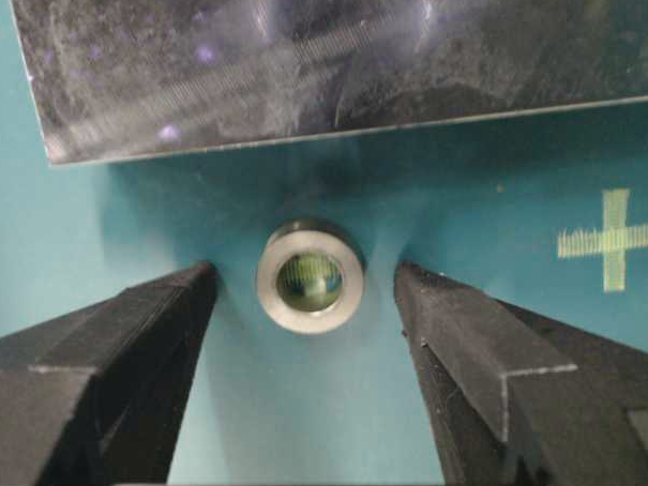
(1) Estimate the camera's range to the washer at 311,322.
Solution: 16.1 centimetres
(2) So how far away from us is point 270,352 in this picture?
Solution: 17.4 centimetres
(3) I'm trying to tell which is farther from the camera, the metal plate at 306,62 or point 57,194.
Solution: point 57,194
